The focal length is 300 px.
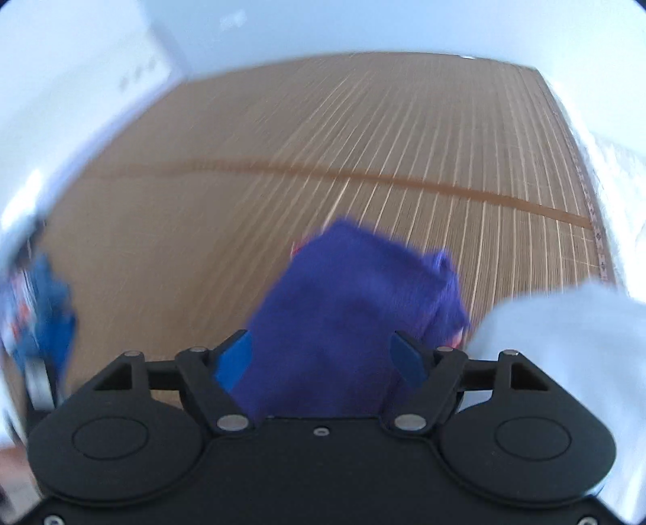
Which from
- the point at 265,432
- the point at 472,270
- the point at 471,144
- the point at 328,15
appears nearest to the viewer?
the point at 265,432

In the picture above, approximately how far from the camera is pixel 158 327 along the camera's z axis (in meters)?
0.443

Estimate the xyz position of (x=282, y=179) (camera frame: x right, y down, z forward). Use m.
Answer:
(-0.071, -0.169, 0.567)

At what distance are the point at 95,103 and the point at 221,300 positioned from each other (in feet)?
4.829

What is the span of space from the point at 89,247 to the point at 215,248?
1.544ft

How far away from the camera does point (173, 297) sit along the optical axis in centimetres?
47.2

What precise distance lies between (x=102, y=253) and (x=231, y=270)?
1.398 ft

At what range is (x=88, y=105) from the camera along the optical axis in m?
1.023

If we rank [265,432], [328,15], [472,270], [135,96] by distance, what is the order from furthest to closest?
[135,96], [328,15], [472,270], [265,432]

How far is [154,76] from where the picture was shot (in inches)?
49.98

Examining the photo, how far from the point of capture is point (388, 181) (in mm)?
492

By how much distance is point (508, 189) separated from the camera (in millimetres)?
420

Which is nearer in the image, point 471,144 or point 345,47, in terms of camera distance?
point 471,144

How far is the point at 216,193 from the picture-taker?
60.1 cm

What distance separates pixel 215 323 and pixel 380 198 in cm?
32.2

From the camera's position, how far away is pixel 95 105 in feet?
3.457

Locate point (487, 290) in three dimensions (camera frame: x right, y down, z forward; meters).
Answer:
(0.210, 0.030, 0.332)

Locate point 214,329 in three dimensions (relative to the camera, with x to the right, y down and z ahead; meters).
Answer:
(-0.152, 0.091, 0.415)

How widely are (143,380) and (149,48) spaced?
1891mm

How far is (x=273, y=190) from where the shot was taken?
554 mm

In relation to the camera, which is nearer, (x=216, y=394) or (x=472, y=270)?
(x=216, y=394)

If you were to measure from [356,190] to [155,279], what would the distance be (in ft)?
1.317

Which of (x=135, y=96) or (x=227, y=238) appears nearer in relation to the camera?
(x=227, y=238)
